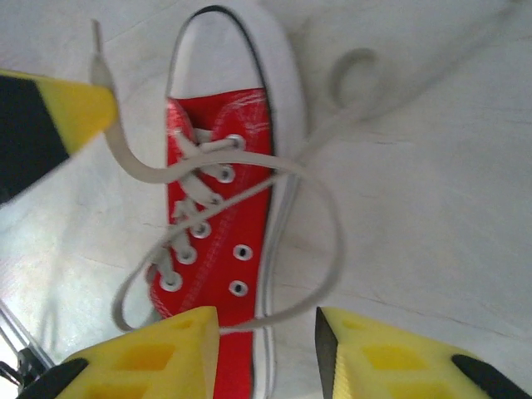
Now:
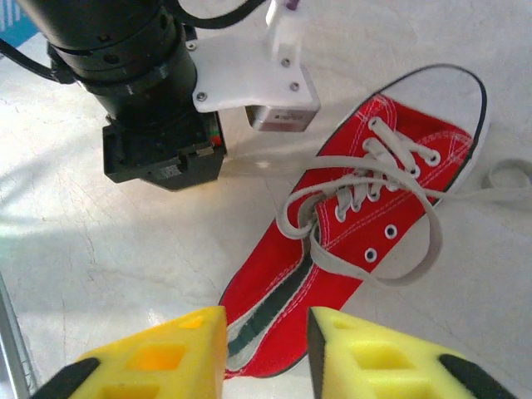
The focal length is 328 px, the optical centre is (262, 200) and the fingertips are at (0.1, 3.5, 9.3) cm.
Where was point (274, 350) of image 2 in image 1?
out of view
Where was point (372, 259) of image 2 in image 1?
[244, 291]
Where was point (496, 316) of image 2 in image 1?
[423, 261]
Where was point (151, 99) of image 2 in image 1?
out of view
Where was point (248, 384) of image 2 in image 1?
out of view
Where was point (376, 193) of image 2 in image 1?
[204, 226]
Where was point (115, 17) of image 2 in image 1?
out of view
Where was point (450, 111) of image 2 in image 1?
[217, 78]
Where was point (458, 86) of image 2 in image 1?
[209, 39]
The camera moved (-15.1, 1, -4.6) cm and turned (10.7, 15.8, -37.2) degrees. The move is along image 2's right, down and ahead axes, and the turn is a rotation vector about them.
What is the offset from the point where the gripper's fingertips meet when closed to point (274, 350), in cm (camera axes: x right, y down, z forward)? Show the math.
Match in image 1: out of view, so can't triangulate
Depth by eye ~ 16.8 cm
Right of the camera = (x - centre x) * depth / focal length = (274 - 262) * 16.8 / 328 = 0.6 cm
Down from the camera = (y - centre y) * depth / focal length = (350 - 200) * 16.8 / 328 = 7.7 cm
Offset = (right, down, depth) - fingertips = (0.6, 7.7, 16.8) - (0.1, 3.5, 9.3) = (0.5, 4.2, 7.5) cm
Would closing now pinch that exact spot? no
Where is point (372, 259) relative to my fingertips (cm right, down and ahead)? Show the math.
Match in image 1: (244, 291)
Lens distortion: small
With the camera's turn undone = (244, 291) rotated by (-10.7, -15.8, 37.2) degrees = (69, 302)
Disparity in x = 69 - 372 = -303 px
Pixels from centre = 69 - 262 = -193 px
Depth = (focal length * move right - pixels from centre * move ahead) / disparity = (328 * (-15.1) - (-193) * (-4.6)) / (-303) = (-4952.8 - 887.8) / (-303) = -5840.6 / (-303) = 19.3 cm
Right of the camera = (x - centre x) * depth / focal length = (372 - 262) * 19.3 / 328 = 6.5 cm
Down from the camera = (y - centre y) * depth / focal length = (259 - 200) * 19.3 / 328 = 3.5 cm
Offset = (right, down, depth) - fingertips = (6.5, 3.5, 19.3) - (0.1, 3.5, 9.3) = (6.4, 0.0, 10.0) cm
Would closing now pinch that exact spot? no
